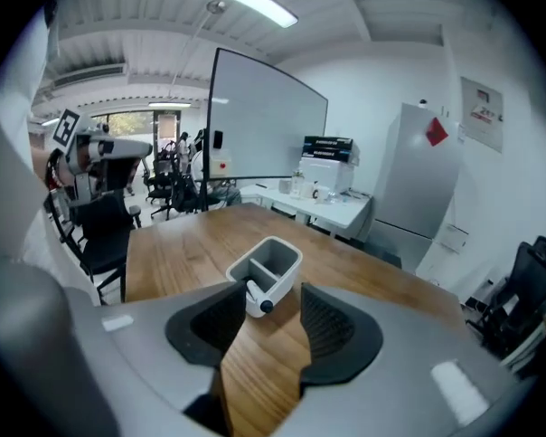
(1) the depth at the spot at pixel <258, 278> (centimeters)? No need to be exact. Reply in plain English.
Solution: Measured from the camera, the spot at pixel <258, 278> is 26 cm away.
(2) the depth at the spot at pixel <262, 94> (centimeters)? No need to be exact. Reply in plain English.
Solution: Measured from the camera, the spot at pixel <262, 94> is 78 cm away.
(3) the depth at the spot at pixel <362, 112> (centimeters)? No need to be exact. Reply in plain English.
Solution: Measured from the camera, the spot at pixel <362, 112> is 113 cm away.
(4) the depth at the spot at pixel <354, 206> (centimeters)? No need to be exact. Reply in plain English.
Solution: Measured from the camera, the spot at pixel <354, 206> is 81 cm away.
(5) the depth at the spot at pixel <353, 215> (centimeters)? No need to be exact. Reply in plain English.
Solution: Measured from the camera, the spot at pixel <353, 215> is 66 cm away.
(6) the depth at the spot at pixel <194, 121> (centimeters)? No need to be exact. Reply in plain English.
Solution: Measured from the camera, the spot at pixel <194, 121> is 379 cm away.
